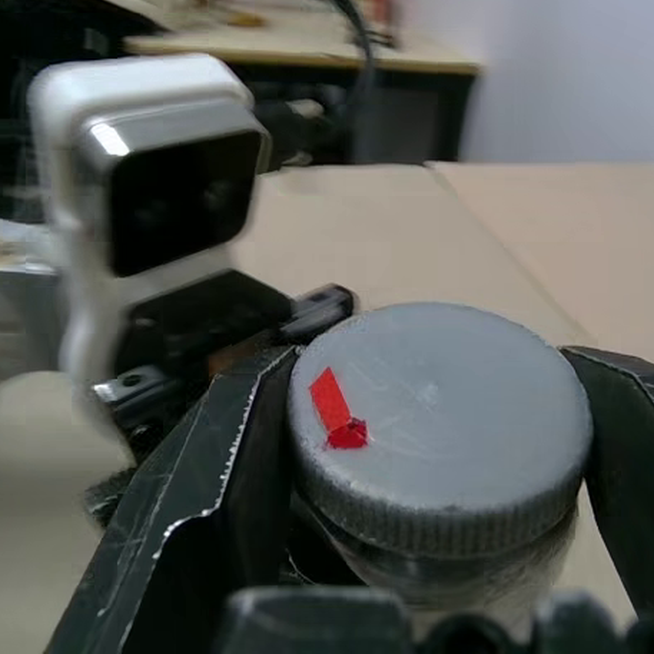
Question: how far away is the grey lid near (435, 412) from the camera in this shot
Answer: 0.083 meters

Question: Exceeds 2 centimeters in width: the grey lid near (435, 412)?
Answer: Yes

